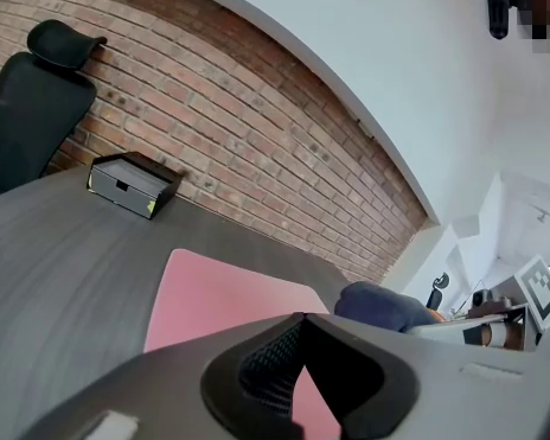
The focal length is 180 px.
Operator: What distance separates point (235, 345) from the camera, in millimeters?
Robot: 66 mm
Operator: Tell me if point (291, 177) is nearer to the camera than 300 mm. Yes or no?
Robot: no
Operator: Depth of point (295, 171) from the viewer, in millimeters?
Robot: 752 mm
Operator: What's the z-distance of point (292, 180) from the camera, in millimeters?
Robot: 763 mm
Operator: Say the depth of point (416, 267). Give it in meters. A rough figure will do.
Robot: 1.08 m
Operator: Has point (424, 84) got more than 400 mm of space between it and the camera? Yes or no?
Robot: yes
